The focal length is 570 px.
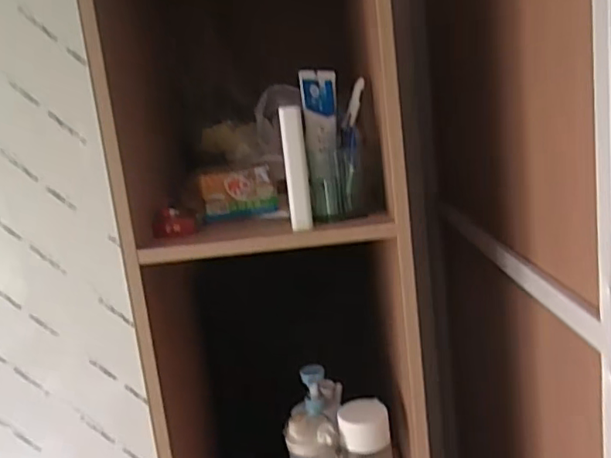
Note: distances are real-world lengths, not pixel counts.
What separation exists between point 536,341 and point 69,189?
0.634 m

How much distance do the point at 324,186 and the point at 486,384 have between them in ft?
2.893

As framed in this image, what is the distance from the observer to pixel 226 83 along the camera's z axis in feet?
3.343

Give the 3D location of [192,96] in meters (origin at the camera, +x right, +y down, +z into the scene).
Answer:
(-0.203, -0.239, 1.031)

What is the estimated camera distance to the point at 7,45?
676 millimetres

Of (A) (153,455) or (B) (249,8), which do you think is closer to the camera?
(A) (153,455)

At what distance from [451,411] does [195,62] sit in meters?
1.084

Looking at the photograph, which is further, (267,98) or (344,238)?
(267,98)

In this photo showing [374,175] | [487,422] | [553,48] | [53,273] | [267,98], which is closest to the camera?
[553,48]

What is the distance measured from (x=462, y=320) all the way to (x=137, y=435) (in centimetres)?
88.9

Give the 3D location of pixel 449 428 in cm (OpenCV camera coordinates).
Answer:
(38.0, 52.7, 150.8)

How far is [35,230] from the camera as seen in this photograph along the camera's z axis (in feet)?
2.335

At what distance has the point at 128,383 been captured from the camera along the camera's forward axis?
29.20 inches

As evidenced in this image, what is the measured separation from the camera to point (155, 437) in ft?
2.473

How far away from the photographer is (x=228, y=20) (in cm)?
98.7

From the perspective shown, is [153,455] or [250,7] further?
[250,7]

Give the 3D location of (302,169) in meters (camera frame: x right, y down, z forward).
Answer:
(-0.003, -0.075, 0.718)

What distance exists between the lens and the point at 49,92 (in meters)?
0.681

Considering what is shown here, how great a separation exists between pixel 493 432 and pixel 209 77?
1035mm

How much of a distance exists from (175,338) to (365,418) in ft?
0.967

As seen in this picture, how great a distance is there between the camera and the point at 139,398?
0.744 metres

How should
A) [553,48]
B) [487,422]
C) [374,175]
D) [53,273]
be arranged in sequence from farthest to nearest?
[487,422]
[374,175]
[53,273]
[553,48]

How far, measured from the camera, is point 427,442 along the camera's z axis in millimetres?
748
